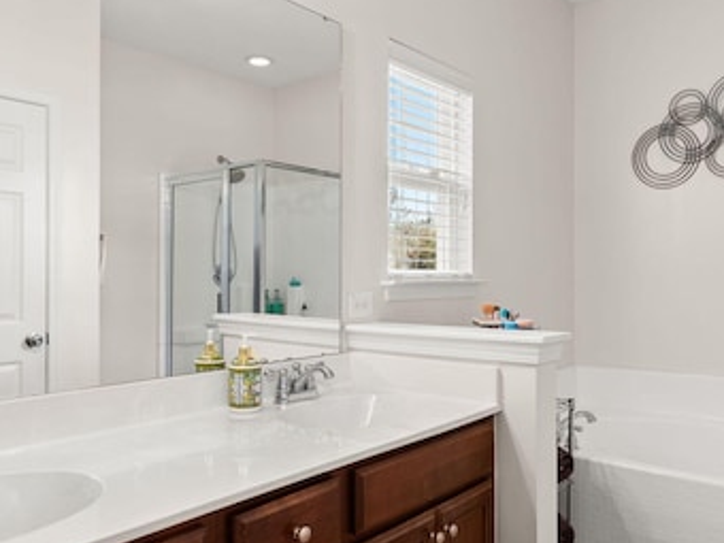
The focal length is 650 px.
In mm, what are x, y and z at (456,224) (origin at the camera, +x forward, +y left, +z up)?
(2770, -411, 196)

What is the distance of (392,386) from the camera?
2.02m

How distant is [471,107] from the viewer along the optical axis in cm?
281

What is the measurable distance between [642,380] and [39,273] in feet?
9.86

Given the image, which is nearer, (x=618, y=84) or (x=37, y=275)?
(x=37, y=275)

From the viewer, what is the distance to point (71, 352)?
1484mm

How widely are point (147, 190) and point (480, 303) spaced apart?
166cm

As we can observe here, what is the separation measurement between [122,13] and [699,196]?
2.83 metres

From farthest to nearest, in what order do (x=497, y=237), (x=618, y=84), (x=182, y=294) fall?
(x=618, y=84), (x=497, y=237), (x=182, y=294)

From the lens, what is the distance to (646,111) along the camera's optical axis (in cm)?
344

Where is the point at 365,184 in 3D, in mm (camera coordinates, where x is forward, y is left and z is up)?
(2274, -16, 299)

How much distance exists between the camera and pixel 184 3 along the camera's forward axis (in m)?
1.77

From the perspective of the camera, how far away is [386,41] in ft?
7.82

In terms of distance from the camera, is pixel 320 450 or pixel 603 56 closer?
pixel 320 450

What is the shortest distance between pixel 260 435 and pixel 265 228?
0.67 m

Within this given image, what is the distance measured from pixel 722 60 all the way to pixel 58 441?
3350mm

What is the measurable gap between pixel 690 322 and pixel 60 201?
3.00 meters

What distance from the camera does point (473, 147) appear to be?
111 inches

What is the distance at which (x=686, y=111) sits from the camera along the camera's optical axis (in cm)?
330

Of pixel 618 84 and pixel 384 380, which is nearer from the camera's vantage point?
pixel 384 380

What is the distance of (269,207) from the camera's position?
1.97 m

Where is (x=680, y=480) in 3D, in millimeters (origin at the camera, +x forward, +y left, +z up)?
(2274, -1162, -762)

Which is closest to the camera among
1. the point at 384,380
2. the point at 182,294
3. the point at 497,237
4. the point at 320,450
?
the point at 320,450
